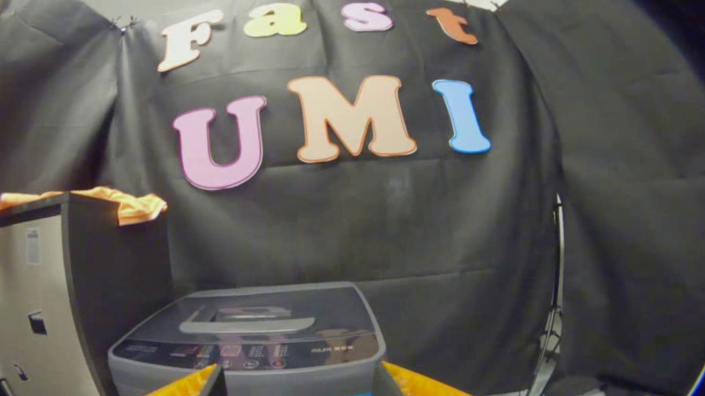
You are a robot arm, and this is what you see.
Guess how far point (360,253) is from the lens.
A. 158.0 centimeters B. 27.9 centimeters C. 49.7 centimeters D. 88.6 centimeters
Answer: D
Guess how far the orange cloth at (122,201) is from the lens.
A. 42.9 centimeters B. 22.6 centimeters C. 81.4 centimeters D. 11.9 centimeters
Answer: A
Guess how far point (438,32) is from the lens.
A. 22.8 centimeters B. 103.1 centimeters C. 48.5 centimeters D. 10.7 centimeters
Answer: B
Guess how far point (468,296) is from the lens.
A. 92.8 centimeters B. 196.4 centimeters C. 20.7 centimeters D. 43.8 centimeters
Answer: A
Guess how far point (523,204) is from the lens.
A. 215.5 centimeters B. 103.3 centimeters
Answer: B
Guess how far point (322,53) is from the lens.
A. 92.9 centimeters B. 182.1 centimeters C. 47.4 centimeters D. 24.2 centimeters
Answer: A
